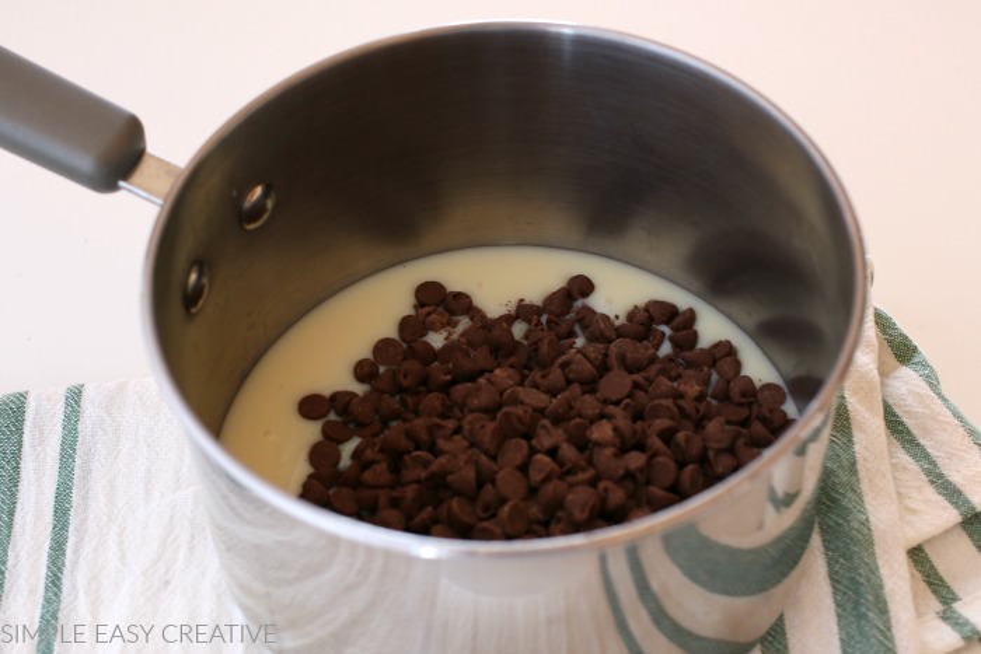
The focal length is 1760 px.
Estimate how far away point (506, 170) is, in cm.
49.7
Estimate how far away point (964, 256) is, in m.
0.53
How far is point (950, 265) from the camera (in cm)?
52.9
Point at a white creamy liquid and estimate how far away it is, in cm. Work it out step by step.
Position in the image: (391, 300)
Endpoints: (236, 397), (702, 300)
Size in pixels = sqrt((702 - 236)^2 + (397 - 300)^2) = 476 px
Actual size ≈ 13.2 cm
Distance = focal length * actual size / size in pixels = 1760 * 13.2 / 476 = 48.8 cm
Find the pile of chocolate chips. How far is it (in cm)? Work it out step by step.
Position in the image: (534, 418)
Endpoints: (311, 447), (782, 397)
Size in pixels = sqrt((782 - 311)^2 + (447 - 397)^2) = 474 px
Actual size ≈ 11.8 cm
Distance = focal length * actual size / size in pixels = 1760 * 11.8 / 474 = 43.8 cm
